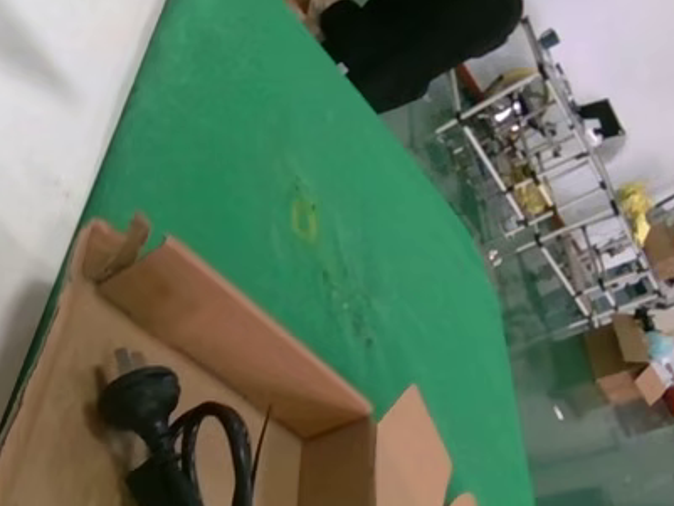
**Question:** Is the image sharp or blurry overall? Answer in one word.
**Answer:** Blurry

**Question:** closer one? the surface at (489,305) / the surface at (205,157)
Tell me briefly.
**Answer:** The surface at (205,157).

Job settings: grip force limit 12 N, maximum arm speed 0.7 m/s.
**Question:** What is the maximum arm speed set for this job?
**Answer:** 0.7 m/s

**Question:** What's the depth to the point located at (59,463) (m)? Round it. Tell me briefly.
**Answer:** Roughly 0.26 m from the viewpoint.

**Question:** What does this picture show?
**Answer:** An open cardboard box holding a black power plug and cable sits on a green surface, with a metal-framed rack and more boxes in the background.

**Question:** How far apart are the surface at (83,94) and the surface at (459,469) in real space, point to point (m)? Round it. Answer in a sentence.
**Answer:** It's about 0.44 m.

